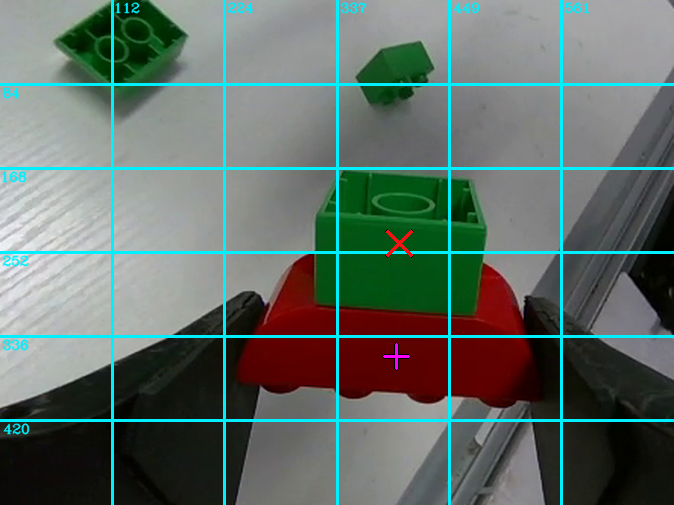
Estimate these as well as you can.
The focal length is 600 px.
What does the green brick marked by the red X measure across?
Approx. 3.1 cm
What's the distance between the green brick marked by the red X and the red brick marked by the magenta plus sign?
Approx. 2.3 cm
